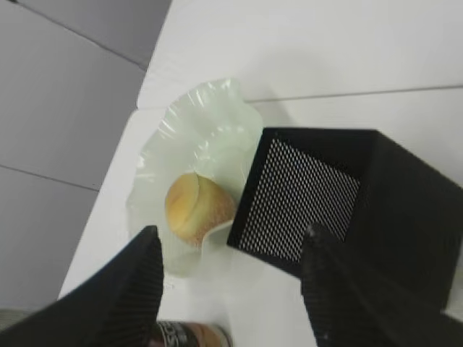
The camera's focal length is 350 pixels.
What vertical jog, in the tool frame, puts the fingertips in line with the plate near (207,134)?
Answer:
Move 7.6 centimetres down.
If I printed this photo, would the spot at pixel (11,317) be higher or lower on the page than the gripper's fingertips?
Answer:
The spot at pixel (11,317) is lower in the photo.
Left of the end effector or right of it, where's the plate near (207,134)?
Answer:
Hmm, left.
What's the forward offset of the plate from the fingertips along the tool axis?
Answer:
About 30.8 centimetres, forward only.
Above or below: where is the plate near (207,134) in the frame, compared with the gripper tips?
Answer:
In the frame, the plate near (207,134) is above the gripper tips.
